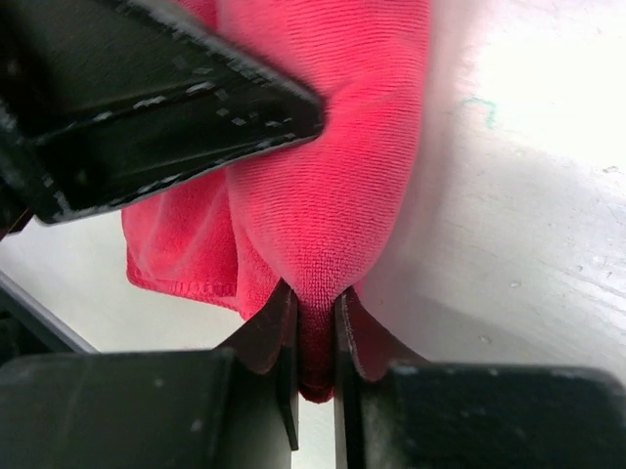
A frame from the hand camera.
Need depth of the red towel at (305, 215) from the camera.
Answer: 4.7in
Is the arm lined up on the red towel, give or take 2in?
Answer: Yes
